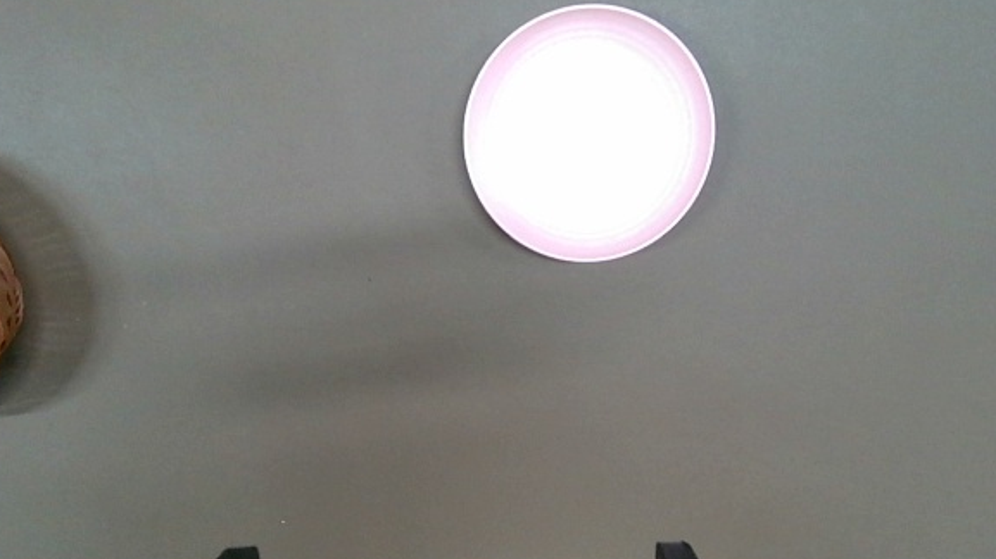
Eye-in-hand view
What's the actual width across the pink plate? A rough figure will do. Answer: about 20 centimetres
